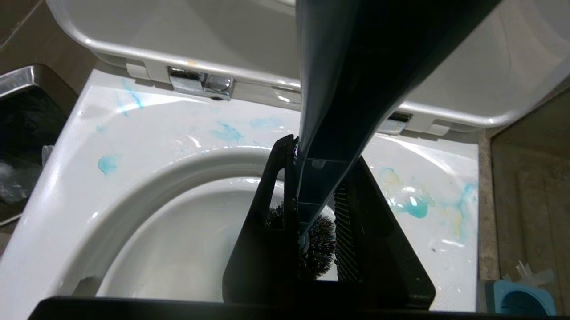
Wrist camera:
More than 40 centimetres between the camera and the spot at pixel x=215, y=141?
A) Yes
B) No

B

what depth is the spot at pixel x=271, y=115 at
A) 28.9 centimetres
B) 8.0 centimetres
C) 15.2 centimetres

A

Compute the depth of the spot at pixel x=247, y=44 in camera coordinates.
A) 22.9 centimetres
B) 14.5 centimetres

A

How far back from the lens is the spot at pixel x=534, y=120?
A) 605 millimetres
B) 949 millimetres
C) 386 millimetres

A

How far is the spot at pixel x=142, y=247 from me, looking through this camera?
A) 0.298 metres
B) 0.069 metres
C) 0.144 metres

A

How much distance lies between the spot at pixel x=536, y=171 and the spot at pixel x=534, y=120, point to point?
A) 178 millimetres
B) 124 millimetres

A

